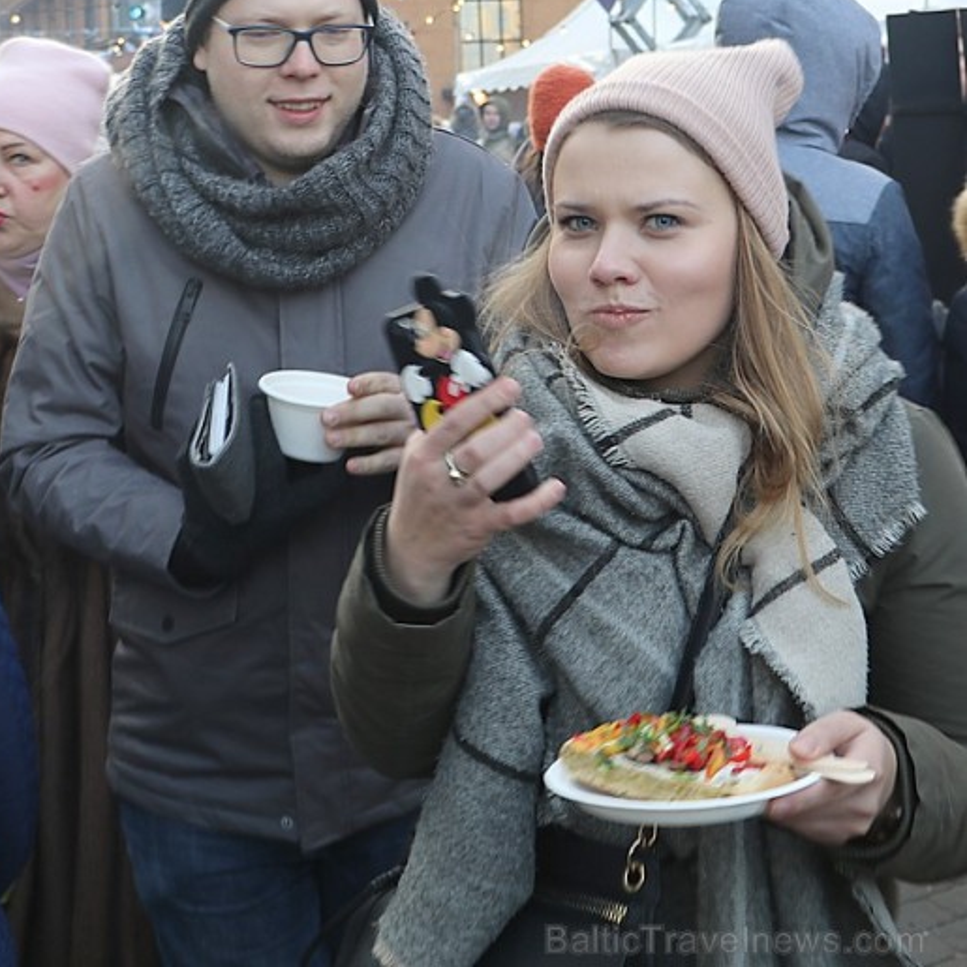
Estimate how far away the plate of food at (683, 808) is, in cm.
156.5
